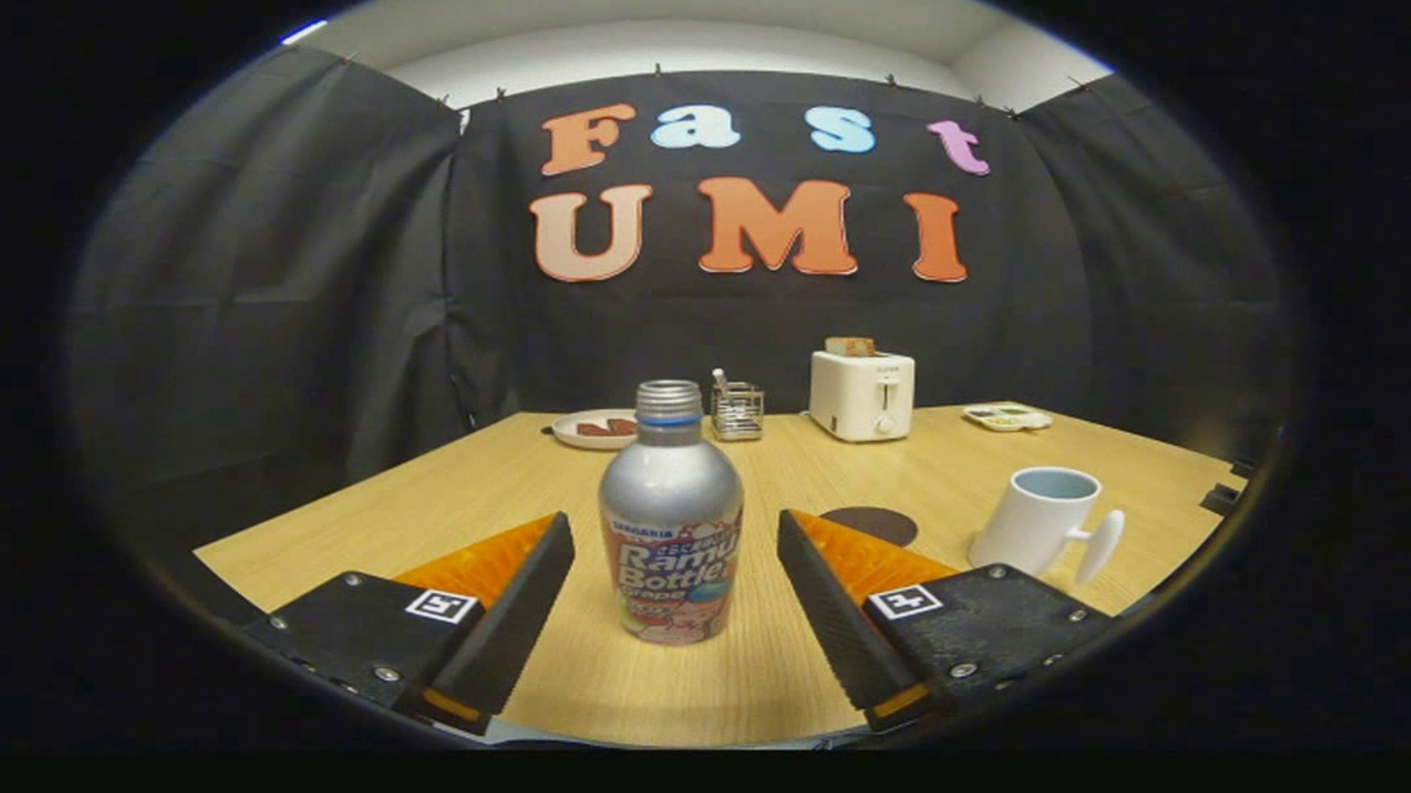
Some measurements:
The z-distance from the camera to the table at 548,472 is 0.582 meters.
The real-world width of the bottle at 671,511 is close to 0.068 meters.
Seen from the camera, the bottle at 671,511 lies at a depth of 0.178 meters.
